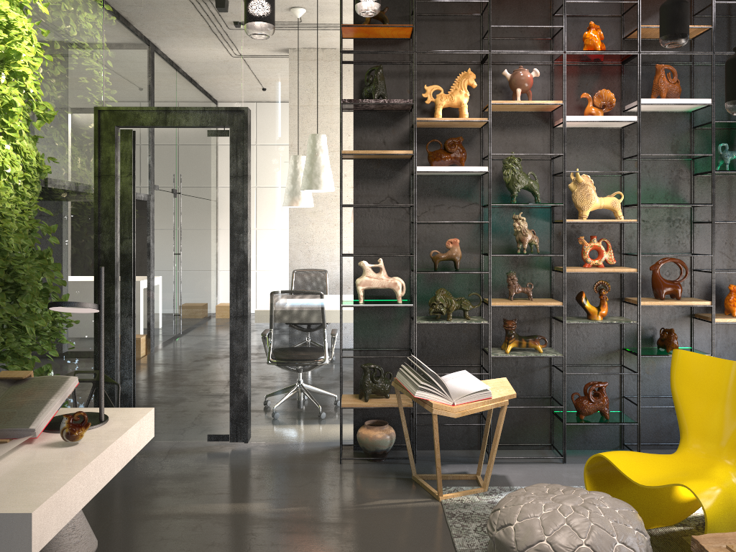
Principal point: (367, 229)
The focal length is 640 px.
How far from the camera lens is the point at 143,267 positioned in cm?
456

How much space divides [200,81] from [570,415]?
3.50 m

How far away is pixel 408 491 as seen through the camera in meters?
3.79

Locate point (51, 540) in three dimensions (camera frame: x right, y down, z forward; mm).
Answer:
(-1440, 1415, 2892)

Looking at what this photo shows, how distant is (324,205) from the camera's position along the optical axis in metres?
4.55

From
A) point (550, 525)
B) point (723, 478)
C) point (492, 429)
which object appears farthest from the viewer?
point (492, 429)

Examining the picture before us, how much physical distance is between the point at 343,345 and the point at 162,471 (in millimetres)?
1436

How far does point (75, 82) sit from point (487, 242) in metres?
3.15

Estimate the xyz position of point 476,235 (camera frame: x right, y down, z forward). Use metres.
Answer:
(0.76, 0.04, 4.49)

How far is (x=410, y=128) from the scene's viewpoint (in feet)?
14.7

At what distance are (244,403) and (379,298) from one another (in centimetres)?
122

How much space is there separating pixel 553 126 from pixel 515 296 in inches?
48.5

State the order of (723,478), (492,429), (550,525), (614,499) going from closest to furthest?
(550,525)
(614,499)
(723,478)
(492,429)

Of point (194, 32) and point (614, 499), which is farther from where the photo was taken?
point (194, 32)

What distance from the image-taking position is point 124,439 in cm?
232

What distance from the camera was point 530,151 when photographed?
4499 mm

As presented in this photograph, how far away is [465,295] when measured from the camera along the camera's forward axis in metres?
4.49

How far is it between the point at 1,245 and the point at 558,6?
400cm

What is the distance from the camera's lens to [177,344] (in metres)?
4.56

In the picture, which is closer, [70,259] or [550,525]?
[550,525]

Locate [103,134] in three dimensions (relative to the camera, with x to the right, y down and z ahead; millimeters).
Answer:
(-1879, -677, 4523)

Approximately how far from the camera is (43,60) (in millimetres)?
4525

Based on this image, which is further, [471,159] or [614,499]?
[471,159]
